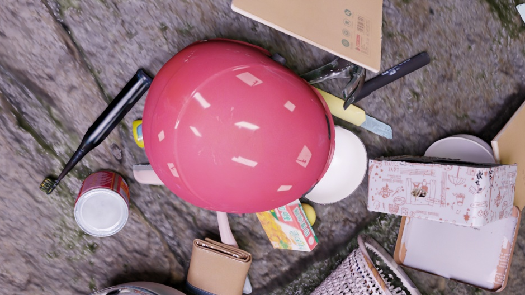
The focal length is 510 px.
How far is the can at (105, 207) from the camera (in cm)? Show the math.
Edges: (101, 170), (101, 237)
Actual span: about 8.9 cm
Span in pixels = 237 - 170 = 67 px
Depth = focal length * actual span / span in pixels = 510 * 8.9 / 67 = 67.7 cm
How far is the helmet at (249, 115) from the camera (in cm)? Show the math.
Edges: (141, 129), (335, 129)
Actual span: about 22.3 cm
Span in pixels = 335 - 141 = 194 px
Depth = focal length * actual span / span in pixels = 510 * 22.3 / 194 = 58.6 cm
